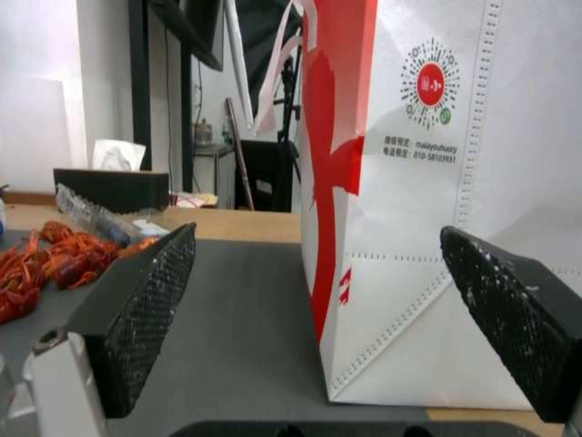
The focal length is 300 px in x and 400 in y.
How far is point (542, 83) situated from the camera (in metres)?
0.20

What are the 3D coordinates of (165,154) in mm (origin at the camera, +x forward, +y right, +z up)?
(1173, -510, 189)

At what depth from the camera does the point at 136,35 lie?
2.851ft

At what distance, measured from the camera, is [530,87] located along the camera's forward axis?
0.650ft

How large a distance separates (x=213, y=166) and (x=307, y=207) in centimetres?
162.0

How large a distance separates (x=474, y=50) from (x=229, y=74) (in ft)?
8.86

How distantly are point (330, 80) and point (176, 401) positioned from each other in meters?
0.24

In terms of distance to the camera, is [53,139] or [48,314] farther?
[53,139]

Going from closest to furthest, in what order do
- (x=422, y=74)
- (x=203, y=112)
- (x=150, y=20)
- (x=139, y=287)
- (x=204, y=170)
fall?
(x=139, y=287) → (x=422, y=74) → (x=150, y=20) → (x=204, y=170) → (x=203, y=112)

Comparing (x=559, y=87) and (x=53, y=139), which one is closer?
(x=559, y=87)

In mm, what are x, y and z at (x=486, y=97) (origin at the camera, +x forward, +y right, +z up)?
(199, 133, 62)

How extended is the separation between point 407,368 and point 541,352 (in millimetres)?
163

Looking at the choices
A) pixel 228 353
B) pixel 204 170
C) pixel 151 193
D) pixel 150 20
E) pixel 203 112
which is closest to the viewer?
pixel 228 353

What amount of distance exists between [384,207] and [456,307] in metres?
0.08

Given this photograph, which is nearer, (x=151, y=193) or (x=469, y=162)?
(x=469, y=162)

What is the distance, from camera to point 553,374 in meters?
0.07

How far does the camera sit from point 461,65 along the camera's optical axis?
196 millimetres

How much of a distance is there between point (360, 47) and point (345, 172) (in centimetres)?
6.3

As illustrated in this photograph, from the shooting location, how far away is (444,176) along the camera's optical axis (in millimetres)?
206

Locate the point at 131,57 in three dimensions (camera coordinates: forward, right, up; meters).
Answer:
(0.876, -0.488, 0.362)

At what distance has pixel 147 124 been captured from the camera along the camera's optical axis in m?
0.92

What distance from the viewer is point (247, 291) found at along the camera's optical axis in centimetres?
41.0

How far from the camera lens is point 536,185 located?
0.677 feet
